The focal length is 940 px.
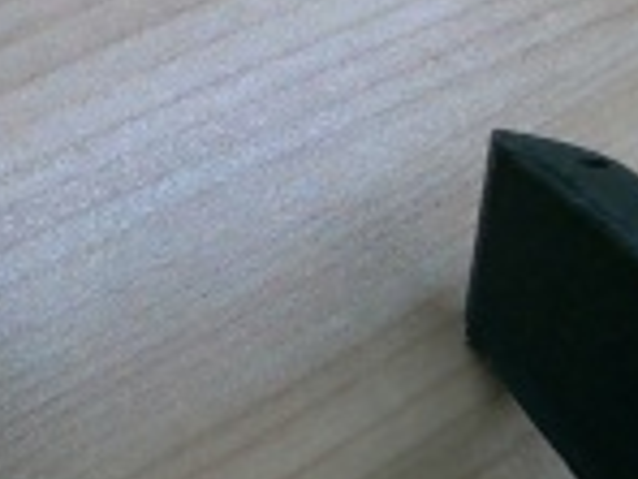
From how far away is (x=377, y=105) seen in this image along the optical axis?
0.406 ft

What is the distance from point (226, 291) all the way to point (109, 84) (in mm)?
31

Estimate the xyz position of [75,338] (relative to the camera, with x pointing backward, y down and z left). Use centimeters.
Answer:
(-10.2, 1.1, 2.7)

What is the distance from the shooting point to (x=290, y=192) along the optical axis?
116 millimetres

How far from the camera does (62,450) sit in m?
0.097

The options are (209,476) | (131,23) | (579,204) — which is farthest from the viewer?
(131,23)

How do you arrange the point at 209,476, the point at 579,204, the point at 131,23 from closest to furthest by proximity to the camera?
the point at 579,204 < the point at 209,476 < the point at 131,23

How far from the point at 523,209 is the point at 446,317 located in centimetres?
2.9

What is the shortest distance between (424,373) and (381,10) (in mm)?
50

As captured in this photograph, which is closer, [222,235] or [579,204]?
[579,204]

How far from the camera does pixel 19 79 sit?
0.114 metres

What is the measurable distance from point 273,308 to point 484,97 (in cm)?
4.1

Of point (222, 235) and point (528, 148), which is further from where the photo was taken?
point (222, 235)

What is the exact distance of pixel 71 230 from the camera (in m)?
0.107

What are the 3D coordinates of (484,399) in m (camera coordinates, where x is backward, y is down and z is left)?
(-0.110, 0.017, -0.017)

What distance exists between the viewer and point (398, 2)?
0.432 ft

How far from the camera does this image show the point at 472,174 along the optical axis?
12.2 centimetres

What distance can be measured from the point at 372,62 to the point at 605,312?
2.28 inches

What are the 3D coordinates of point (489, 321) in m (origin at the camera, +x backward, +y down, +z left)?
(-0.105, 0.008, -0.017)

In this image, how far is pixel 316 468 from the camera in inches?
4.05

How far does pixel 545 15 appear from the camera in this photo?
0.135m

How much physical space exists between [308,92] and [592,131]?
0.118 feet

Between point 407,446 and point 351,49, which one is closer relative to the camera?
point 407,446
